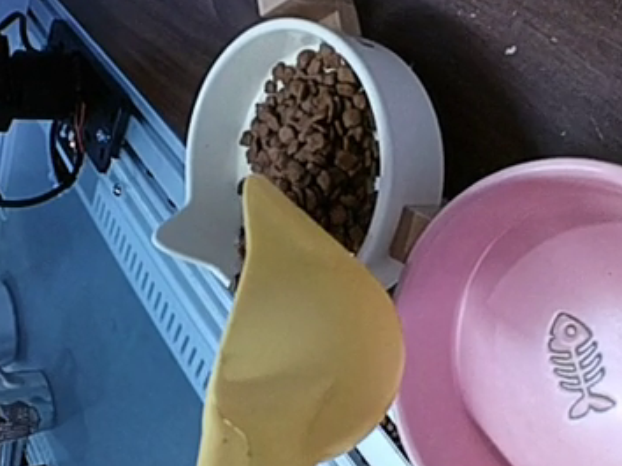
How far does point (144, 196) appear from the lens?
17.05 inches

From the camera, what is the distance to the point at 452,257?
204 mm

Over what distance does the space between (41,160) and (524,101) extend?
0.525m

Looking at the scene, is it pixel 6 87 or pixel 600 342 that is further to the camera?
pixel 6 87

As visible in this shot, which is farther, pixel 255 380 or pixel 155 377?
pixel 155 377

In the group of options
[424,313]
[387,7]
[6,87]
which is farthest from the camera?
[6,87]

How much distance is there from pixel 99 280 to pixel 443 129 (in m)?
0.355

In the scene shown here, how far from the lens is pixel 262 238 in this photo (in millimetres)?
146

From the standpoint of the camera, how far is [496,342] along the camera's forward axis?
0.208 m

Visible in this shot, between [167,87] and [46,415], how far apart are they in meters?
0.421

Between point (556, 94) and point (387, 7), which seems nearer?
point (556, 94)

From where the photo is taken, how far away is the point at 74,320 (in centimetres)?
54.8

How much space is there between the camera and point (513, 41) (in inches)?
8.73

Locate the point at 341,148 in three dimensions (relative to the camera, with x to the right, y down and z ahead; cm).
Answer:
(1.3, -3.4, 24.0)

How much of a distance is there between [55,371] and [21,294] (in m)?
0.132

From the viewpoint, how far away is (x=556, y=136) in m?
0.213

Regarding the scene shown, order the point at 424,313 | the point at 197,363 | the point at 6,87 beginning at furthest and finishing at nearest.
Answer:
1. the point at 6,87
2. the point at 197,363
3. the point at 424,313

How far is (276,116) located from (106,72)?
0.261m

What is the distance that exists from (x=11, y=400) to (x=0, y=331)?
12.6 cm

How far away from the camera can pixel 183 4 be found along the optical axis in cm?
38.6

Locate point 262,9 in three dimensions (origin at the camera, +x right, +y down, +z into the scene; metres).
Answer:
(-0.020, -0.102, 0.259)

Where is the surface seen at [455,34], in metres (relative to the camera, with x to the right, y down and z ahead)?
(0.063, -0.084, 0.241)

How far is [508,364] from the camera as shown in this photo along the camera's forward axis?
0.204 meters
